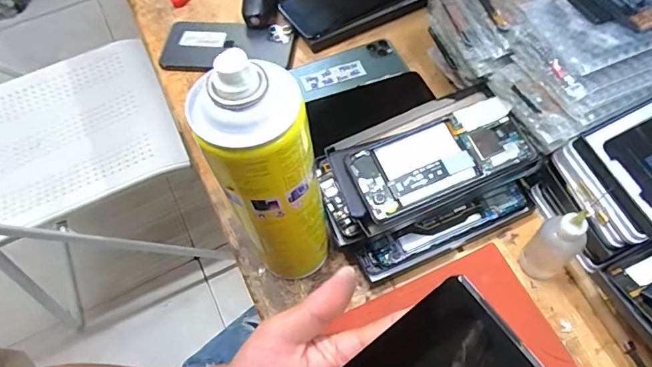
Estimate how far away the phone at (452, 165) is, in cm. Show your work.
Edges: (358, 196), (516, 125)
Real size across the line of sight ~ 15.4 cm
Size in the image = sqrt((516 - 358)**2 + (196 - 125)**2) = 173 px
Focal length ~ 440 px
Depth = focal length * real size / size in the image = 440 * 15.4 / 173 = 39.2 cm
